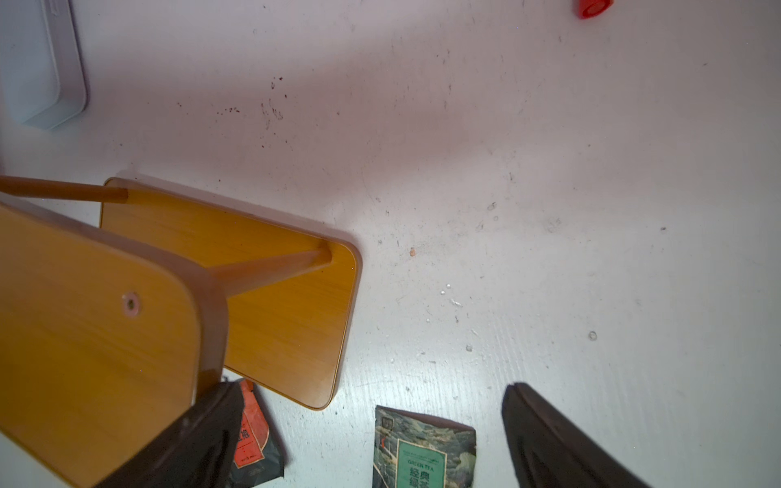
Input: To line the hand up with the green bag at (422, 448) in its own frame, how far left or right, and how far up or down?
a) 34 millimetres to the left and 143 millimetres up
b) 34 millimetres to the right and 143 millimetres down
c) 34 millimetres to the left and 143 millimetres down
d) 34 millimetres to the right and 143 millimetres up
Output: b)
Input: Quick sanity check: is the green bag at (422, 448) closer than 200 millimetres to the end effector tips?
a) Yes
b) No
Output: a)
